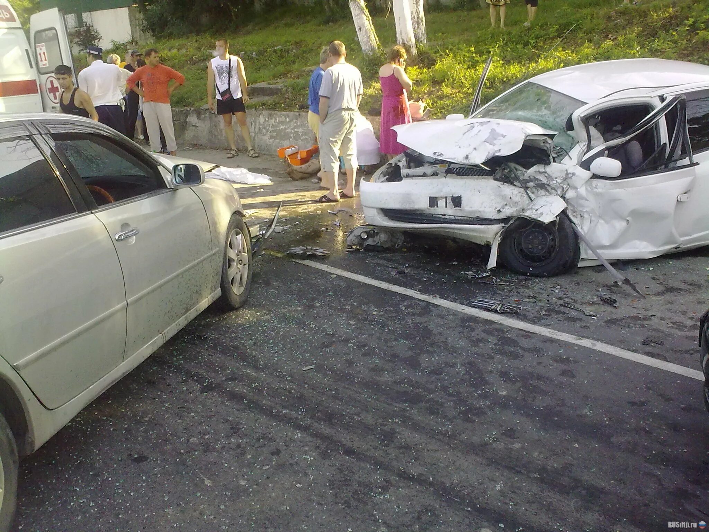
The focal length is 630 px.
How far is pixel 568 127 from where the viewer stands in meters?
5.46

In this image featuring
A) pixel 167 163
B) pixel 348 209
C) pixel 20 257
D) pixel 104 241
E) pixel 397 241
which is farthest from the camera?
pixel 348 209

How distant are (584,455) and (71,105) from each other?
789cm

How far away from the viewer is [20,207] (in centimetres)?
276

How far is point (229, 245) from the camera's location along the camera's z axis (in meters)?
4.65

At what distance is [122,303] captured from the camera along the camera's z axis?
3158mm

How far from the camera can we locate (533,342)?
166 inches

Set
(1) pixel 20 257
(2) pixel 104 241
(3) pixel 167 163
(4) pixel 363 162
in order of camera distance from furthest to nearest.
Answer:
1. (4) pixel 363 162
2. (3) pixel 167 163
3. (2) pixel 104 241
4. (1) pixel 20 257

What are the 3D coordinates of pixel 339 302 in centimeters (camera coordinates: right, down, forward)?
(-12, 28, 497)

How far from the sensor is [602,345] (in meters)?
4.16

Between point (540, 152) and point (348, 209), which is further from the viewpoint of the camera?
point (348, 209)

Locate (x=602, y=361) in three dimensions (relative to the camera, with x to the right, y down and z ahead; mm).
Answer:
(1551, 594, 3955)

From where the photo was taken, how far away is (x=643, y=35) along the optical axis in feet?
35.3

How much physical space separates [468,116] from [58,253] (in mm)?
4875

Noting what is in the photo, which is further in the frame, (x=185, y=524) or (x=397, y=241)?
(x=397, y=241)

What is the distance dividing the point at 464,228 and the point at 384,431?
2.57m

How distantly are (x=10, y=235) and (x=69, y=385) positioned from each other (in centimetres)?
71

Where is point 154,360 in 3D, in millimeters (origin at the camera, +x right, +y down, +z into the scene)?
(-1280, 603, 4055)

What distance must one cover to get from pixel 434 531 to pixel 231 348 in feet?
6.75

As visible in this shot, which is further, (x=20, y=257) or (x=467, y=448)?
(x=467, y=448)

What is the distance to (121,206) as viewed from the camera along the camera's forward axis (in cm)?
338

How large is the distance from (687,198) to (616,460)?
3.16m

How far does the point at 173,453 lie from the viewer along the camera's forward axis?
3.08 meters
